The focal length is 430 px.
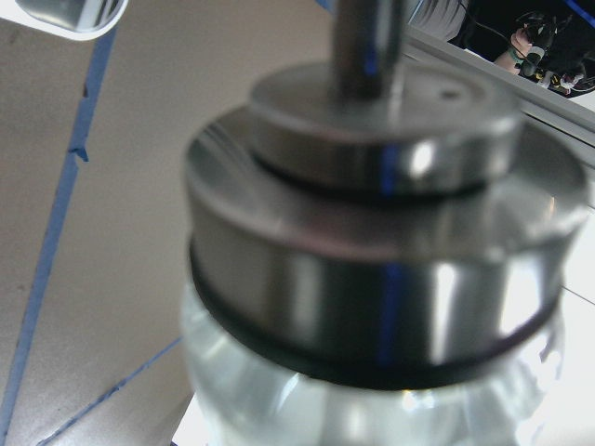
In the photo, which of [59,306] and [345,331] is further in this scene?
[59,306]

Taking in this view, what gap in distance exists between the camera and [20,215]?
0.201 meters

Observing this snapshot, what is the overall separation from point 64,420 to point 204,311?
194mm

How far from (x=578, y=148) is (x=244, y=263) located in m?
0.407

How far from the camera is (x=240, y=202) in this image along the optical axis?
26.3 centimetres

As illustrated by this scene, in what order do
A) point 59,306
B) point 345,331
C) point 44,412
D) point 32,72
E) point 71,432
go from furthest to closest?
point 71,432 → point 44,412 → point 59,306 → point 345,331 → point 32,72

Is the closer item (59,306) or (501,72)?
(59,306)

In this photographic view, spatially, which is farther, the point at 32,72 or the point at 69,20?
the point at 32,72

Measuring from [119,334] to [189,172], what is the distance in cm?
16.4

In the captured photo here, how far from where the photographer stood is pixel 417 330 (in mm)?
246

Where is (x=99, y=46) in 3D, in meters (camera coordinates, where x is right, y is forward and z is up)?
(-0.088, 0.190, 0.077)

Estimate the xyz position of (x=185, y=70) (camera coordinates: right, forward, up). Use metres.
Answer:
(-0.067, 0.254, 0.090)

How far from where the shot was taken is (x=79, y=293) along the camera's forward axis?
27.8 centimetres

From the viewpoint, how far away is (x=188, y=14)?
230mm

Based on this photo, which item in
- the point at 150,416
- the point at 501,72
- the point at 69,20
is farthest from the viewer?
the point at 150,416

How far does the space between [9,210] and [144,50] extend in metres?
0.099

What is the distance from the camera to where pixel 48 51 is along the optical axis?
169mm

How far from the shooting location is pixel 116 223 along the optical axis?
27.3 cm

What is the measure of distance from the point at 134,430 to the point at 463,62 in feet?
1.978

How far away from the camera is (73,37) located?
0.498ft

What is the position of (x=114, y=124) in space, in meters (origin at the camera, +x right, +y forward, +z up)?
(-0.096, 0.225, 0.051)

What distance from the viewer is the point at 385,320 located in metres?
0.239

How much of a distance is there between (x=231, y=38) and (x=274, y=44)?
65mm
